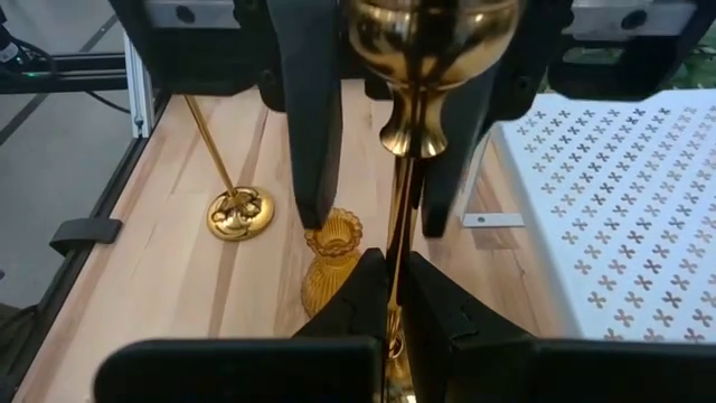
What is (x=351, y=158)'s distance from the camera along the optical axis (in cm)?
40.8

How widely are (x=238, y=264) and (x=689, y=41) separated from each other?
31.6cm

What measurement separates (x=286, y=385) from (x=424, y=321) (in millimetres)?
41

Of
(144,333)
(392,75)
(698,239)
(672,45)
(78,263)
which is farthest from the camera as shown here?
(78,263)

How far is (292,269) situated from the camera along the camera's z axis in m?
0.321

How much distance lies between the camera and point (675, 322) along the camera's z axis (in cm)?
14.7

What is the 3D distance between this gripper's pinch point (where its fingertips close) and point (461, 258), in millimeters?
231

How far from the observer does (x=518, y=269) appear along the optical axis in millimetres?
314

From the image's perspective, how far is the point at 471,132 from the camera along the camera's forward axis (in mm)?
83

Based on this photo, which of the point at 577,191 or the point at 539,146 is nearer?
the point at 577,191

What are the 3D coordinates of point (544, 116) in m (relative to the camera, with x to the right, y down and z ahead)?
(0.120, -0.056, 0.232)

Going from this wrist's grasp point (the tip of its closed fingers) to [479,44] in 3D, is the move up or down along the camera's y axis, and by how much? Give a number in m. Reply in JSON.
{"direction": "up", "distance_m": 0.046}

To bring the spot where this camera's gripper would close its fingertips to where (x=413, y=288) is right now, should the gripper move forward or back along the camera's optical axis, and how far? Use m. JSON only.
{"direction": "back", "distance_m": 0.030}

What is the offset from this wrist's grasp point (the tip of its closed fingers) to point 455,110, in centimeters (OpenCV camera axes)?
(1.2, -4.0, -2.8)

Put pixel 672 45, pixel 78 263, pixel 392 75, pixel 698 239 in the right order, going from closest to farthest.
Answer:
pixel 392 75 → pixel 672 45 → pixel 698 239 → pixel 78 263

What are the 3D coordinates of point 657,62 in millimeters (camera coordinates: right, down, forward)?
(91, -43, 109)

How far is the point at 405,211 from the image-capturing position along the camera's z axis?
8.7cm

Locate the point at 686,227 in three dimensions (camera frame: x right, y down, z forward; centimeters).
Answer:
(16.0, 1.2, 17.5)

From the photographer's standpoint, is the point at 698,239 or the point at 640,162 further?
the point at 640,162

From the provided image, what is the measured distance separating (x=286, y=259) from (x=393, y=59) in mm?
283

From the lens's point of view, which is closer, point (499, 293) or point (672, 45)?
point (672, 45)

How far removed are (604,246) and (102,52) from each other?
65.5 cm

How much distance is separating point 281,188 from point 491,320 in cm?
33.7

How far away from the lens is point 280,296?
1.002ft

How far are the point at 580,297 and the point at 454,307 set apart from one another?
0.118 meters

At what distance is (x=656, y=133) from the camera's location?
0.218 metres

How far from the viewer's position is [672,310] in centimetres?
15.0
